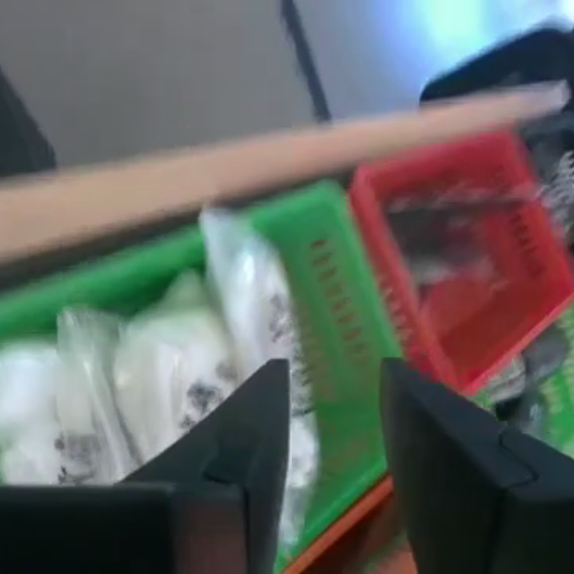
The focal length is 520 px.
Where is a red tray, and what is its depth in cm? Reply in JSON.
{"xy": [467, 176], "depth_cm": 32.2}
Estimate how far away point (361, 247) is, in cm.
21.6
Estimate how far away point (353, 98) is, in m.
1.582
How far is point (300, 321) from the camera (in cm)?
24.6
